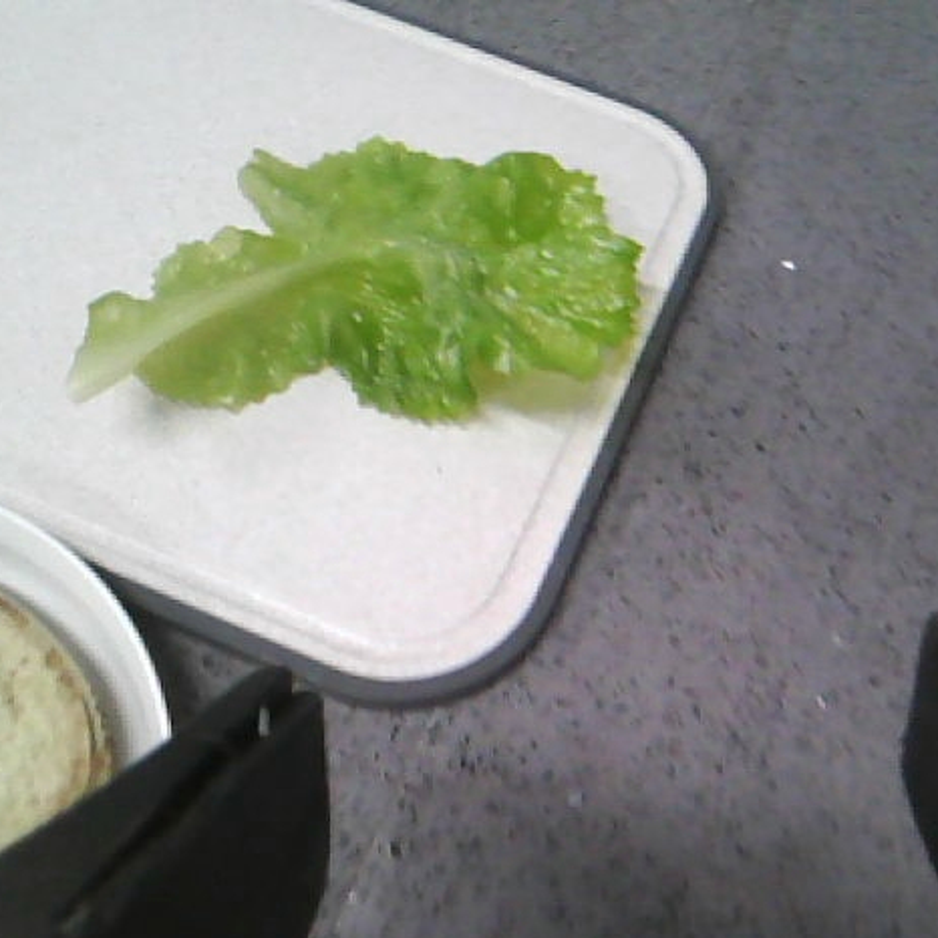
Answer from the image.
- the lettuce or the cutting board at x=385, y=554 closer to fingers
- the cutting board
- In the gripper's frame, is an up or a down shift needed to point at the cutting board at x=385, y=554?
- down
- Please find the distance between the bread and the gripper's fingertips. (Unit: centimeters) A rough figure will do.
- approximately 16 cm
